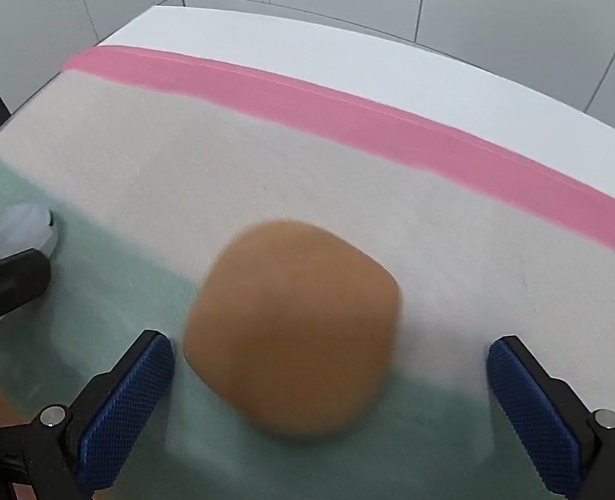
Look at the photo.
Comparing how far point x=406, y=267 and point x=192, y=3 are from the camera, the farther is point x=192, y=3.
Seen from the camera, point x=190, y=362 lies at a depth of 4.2 inches.
Of point x=98, y=253 and point x=423, y=444, the more remote from the camera is point x=98, y=253.
From the lens, point x=412, y=469 is about 3.8 inches away.
